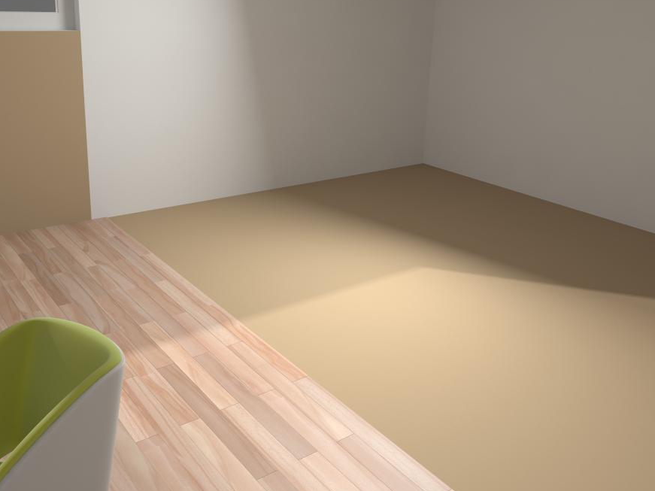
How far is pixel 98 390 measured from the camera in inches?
56.9

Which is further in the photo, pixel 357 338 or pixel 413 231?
pixel 413 231

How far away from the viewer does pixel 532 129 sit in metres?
5.47

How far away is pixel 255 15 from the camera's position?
194 inches

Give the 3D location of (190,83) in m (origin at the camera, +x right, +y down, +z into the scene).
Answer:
(-1.01, -1.19, 4.81)

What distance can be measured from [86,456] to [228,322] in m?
1.91

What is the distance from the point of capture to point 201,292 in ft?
12.0

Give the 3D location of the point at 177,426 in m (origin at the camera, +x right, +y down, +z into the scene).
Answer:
(-0.57, 0.68, 2.59)

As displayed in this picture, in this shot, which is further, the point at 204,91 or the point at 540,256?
the point at 204,91

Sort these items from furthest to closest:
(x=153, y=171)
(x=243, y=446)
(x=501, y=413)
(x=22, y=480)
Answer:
1. (x=153, y=171)
2. (x=501, y=413)
3. (x=243, y=446)
4. (x=22, y=480)

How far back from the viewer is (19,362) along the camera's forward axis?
5.42 feet

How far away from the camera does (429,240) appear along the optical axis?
14.9 feet

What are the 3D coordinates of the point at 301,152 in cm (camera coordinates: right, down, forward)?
(-22, -80, 563)

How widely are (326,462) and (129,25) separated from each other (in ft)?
10.8

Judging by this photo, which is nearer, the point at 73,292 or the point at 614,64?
the point at 73,292

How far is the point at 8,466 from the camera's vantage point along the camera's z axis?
4.32 feet

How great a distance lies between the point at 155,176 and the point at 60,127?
0.77 meters

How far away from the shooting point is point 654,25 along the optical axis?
4.48 meters

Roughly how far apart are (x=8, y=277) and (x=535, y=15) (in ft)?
14.1

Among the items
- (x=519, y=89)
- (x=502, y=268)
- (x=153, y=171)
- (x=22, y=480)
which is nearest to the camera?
(x=22, y=480)

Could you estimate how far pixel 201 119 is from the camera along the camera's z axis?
495cm

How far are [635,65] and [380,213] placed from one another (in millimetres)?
2150

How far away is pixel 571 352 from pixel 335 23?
3.41m
